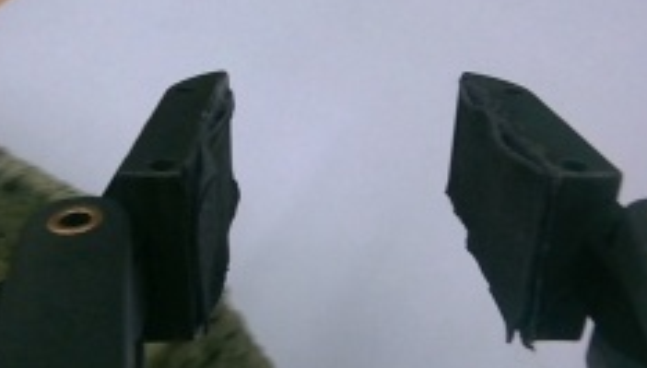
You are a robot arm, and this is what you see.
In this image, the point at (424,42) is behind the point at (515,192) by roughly 23.4 cm.
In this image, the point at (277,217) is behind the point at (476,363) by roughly 4.8 cm.
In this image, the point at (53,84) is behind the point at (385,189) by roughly 7.7 cm.
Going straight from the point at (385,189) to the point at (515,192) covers 17.6 cm.
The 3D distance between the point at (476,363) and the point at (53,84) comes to 27.5 cm.
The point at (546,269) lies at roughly 8.6 cm from the camera.
